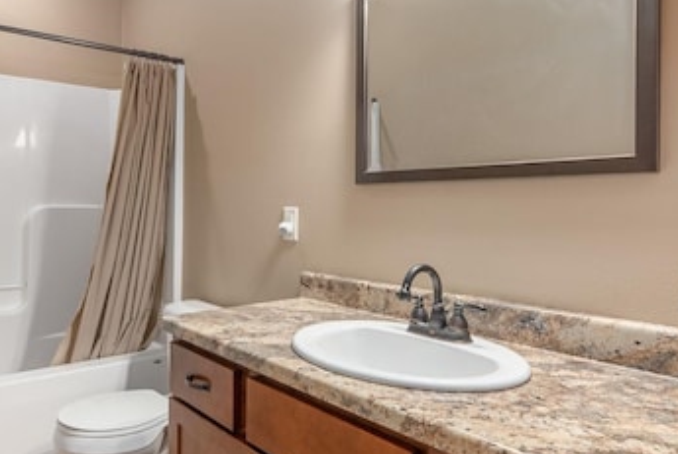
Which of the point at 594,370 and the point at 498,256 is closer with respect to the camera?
the point at 594,370

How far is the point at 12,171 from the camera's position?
102 inches

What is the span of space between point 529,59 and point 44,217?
8.27ft

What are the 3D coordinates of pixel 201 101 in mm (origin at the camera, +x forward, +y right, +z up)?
(2399, -662, 598)

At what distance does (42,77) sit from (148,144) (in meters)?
1.06

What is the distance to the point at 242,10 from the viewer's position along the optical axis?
83.5 inches

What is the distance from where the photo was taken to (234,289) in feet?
7.31

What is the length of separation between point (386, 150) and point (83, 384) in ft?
5.20

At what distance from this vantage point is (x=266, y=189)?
2.05 m

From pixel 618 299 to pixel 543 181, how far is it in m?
0.29

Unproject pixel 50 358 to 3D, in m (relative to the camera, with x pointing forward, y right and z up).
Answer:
(2.74, -1.61, -0.73)

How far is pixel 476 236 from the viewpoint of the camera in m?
1.43

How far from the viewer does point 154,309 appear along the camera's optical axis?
2.46 m

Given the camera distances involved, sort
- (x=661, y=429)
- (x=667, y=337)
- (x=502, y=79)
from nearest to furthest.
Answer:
(x=661, y=429) → (x=667, y=337) → (x=502, y=79)

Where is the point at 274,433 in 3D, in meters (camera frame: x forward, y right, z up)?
(1.10, -0.14, -0.42)

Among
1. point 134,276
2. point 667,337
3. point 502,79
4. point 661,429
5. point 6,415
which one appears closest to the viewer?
point 661,429

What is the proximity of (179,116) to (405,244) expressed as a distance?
142cm

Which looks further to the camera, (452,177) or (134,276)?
(134,276)

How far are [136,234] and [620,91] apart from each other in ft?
6.39

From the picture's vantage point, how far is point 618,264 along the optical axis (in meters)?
1.21

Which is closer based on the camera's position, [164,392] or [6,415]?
[6,415]

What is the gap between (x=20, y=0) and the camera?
2.67 metres

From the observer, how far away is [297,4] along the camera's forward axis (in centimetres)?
187
